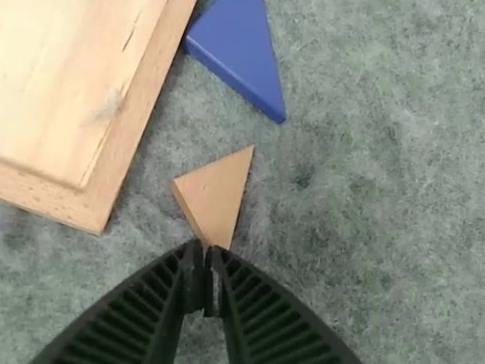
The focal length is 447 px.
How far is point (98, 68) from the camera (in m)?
0.154
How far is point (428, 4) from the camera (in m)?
0.217
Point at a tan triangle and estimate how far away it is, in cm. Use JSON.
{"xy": [214, 196], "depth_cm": 15.5}
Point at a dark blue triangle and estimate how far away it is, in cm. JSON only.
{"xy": [239, 41], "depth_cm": 17.0}
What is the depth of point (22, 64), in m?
0.146
